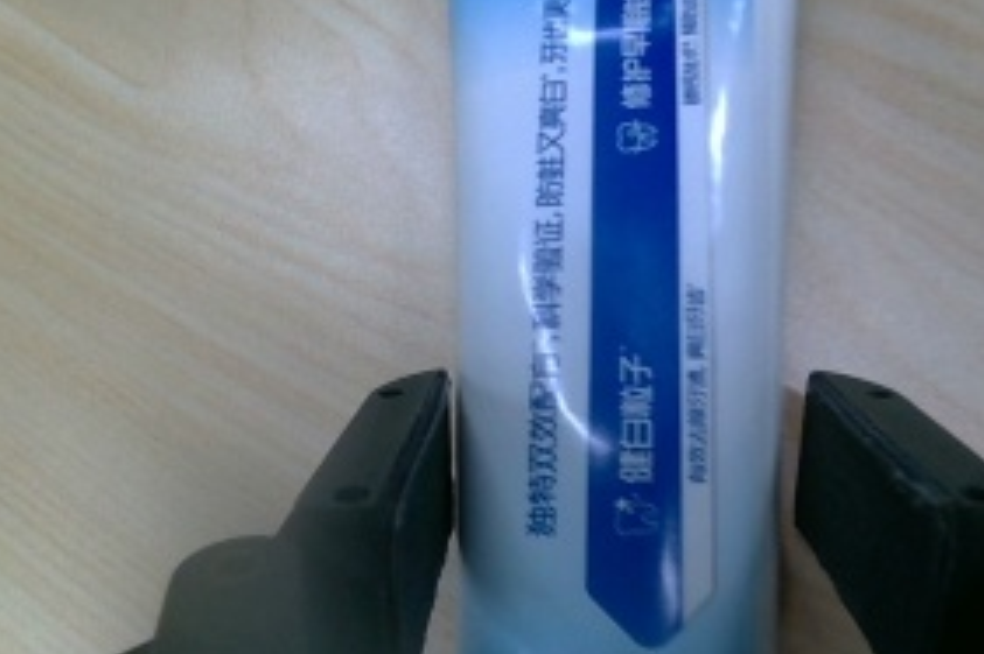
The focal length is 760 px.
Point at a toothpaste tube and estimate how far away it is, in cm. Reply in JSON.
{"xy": [625, 57], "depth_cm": 9.9}
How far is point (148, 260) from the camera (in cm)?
12.9
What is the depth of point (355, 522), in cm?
6.5
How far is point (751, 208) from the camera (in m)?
0.097
